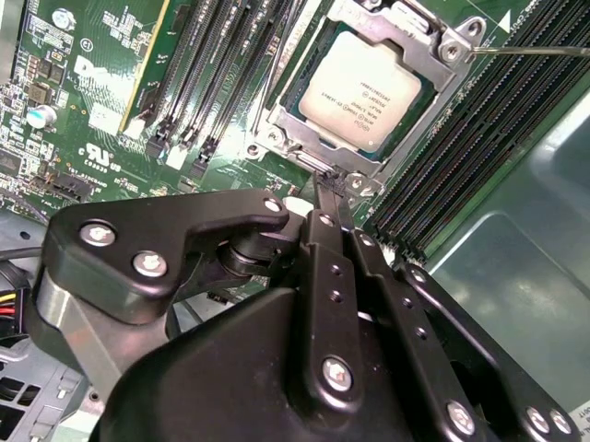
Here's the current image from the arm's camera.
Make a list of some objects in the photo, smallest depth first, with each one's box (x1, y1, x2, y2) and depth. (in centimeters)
- black RAM slot: [143, 0, 220, 125]; 14.7 cm
- metal CPU socket bracket: [255, 0, 486, 207]; 15.2 cm
- black RAM slot: [371, 0, 590, 254]; 16.4 cm
- green motherboard: [0, 0, 590, 259]; 16.4 cm

